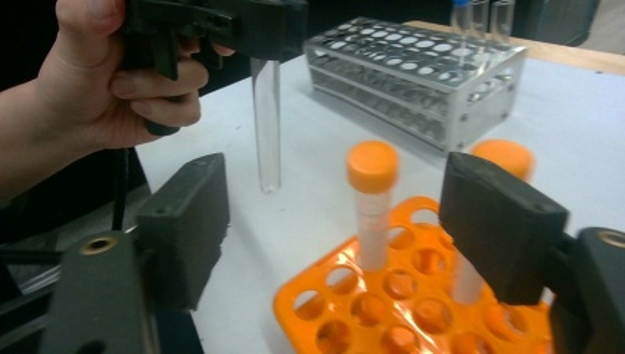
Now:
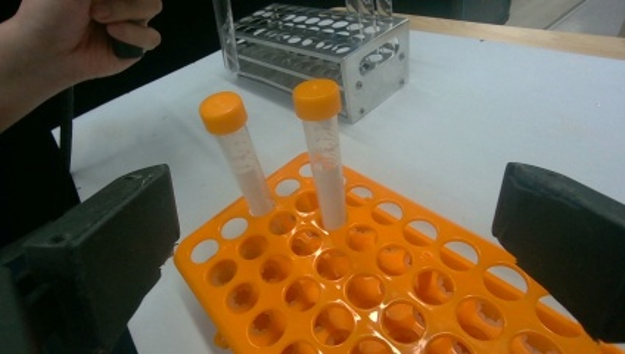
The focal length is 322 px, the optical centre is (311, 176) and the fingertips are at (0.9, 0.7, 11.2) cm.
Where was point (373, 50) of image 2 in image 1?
[485, 81]
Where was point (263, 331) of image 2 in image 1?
out of view
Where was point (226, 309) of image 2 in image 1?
out of view
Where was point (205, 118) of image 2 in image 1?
[352, 171]
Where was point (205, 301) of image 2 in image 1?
out of view
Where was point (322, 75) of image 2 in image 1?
[418, 102]
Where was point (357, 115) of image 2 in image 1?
[455, 149]
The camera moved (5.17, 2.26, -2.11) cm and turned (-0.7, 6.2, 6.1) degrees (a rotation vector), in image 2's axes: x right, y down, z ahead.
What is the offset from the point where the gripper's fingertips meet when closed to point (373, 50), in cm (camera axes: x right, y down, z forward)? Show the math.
In image 1: (485, 81)
Lens distortion: small
Corrected for the turn = (485, 81) rotated by (0.7, -6.2, -6.1) degrees = (432, 66)
Shift in x = 432 - 373 = 59 px
Pixels from centre = 432 - 311 = 121 px
Depth = (focal length × move right - pixels from centre × move ahead) / shift = (322 × 5.17 - 121 × (-2.11)) / 59 = (1664.74 - (-255.31)) / 59 = 1920.05 / 59 = 32.5 cm
Right of the camera = (x - centre x) × depth / focal length = (373 - 311) × 32.5 / 322 = 6.3 cm
Down from the camera = (y - centre y) × depth / focal length = (50 - 176) × 32.5 / 322 = -12.7 cm
From the fingertips = (right, down, depth) - fingertips = (6.3, -12.7, 32.5) - (0.9, 0.7, 11.2) = (5.4, -13.4, 21.3) cm
Between the fingers? no
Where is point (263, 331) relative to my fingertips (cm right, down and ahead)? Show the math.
In image 1: out of view, so can't triangulate
Depth ≈ 15.5 cm
Right of the camera = (x - centre x) × depth / focal length = (263 - 311) × 15.5 / 322 = -2.3 cm
Down from the camera = (y - centre y) × depth / focal length = (331 - 176) × 15.5 / 322 = 7.5 cm
From the fingertips = (right, down, depth) - fingertips = (-2.3, 7.5, 15.5) - (0.9, 0.7, 11.2) = (-3.2, 6.8, 4.3) cm
Between the fingers? no
